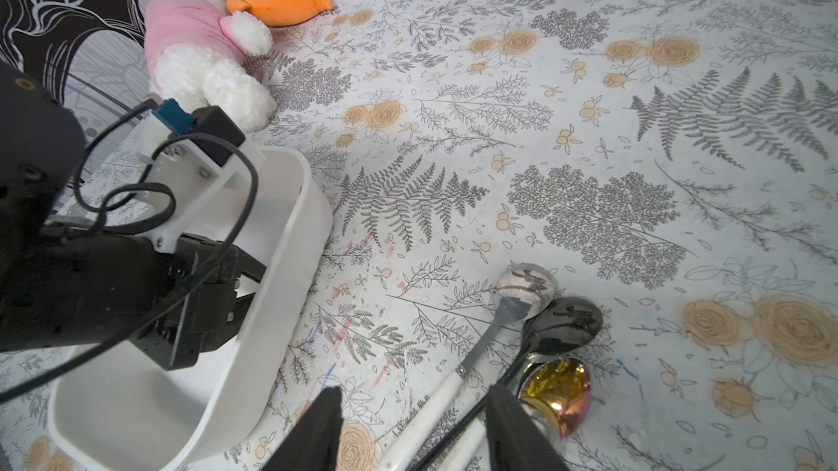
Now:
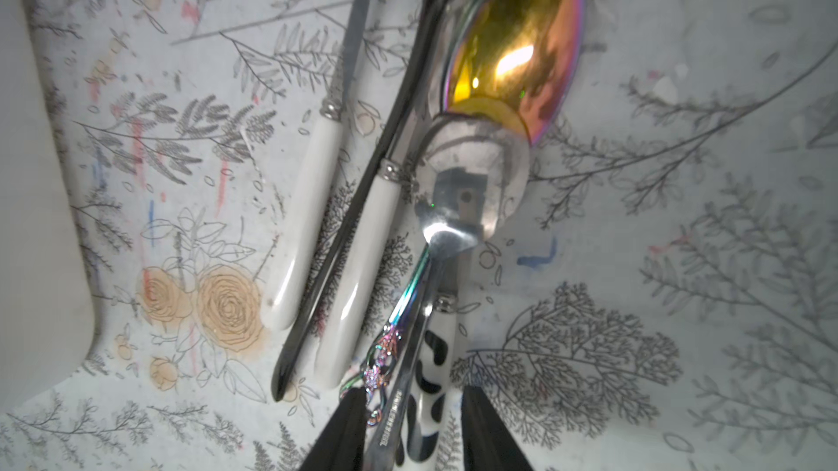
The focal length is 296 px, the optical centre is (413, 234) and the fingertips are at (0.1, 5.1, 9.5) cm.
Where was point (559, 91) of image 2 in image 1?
[578, 419]
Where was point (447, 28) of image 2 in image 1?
[528, 365]
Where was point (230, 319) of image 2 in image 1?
[346, 462]
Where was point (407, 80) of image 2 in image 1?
[504, 377]
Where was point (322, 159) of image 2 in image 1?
[448, 395]
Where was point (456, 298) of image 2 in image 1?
out of view
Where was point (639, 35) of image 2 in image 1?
[622, 405]
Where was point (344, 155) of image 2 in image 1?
[457, 394]
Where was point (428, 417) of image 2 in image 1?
out of view
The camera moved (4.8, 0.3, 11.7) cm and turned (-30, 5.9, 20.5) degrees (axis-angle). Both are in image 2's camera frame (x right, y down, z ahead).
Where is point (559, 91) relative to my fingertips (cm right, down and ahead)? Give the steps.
Same point in image 1: (578, 419)
Lens distortion: small, but non-square pixels can throw off triangulation
Depth ≈ 8.5 cm
Right of the camera ≈ 4.2 cm
Down from the camera ≈ -3.8 cm
From the fingertips = (right, down, depth) − fingertips = (4.2, -3.8, 8.5) − (0.1, 5.1, 9.5) = (4.1, -8.9, -1.0) cm
Between the fingers? no
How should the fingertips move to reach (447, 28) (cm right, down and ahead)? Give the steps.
Same point in image 1: (528, 365)
Lens distortion: small, but non-square pixels can throw off triangulation
Depth ≈ 8.6 cm
Right of the camera ≈ 1.0 cm
Down from the camera ≈ -5.6 cm
From the fingertips = (right, down, depth) − fingertips = (1.0, -5.6, 8.6) − (0.1, 5.1, 9.5) = (0.9, -10.7, -0.9) cm
Between the fingers? no
